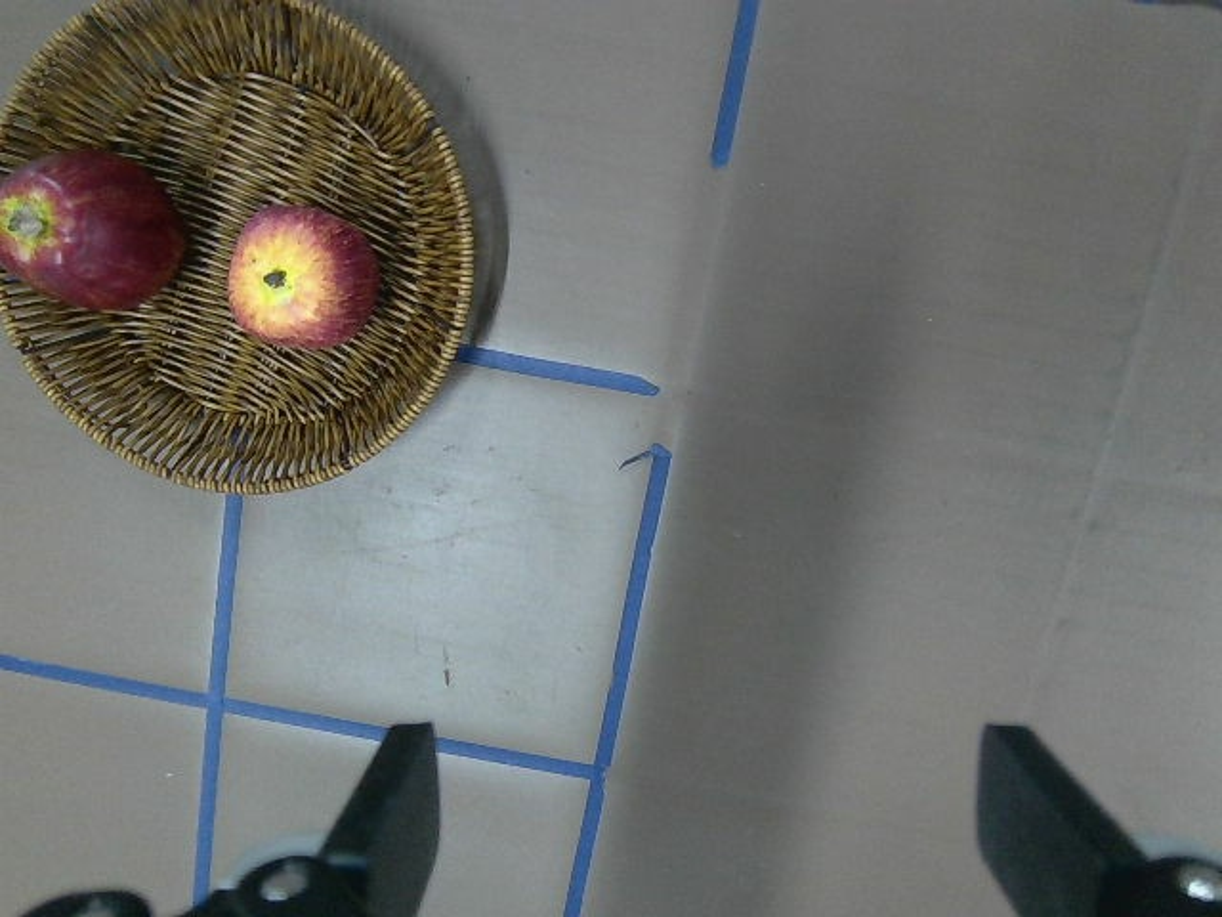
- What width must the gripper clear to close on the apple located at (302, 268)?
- 6.8 cm.
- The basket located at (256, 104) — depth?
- 46.1 cm.
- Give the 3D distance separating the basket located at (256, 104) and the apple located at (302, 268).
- 11.6 cm.
